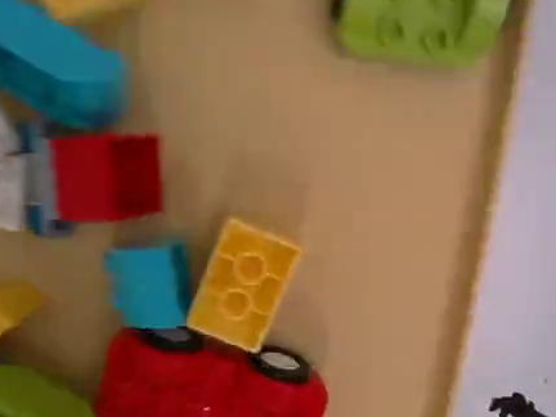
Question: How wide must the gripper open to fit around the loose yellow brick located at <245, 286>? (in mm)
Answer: 32 millimeters

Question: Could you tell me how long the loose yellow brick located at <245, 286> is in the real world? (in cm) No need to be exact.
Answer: 5 centimeters

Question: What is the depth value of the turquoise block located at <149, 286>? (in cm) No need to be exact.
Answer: 20 centimeters

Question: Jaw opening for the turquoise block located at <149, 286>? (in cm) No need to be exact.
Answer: 3 centimeters

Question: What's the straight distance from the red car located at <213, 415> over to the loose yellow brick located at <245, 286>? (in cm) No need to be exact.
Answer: 6 centimeters

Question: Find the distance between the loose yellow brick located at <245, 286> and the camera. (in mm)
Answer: 201 millimeters

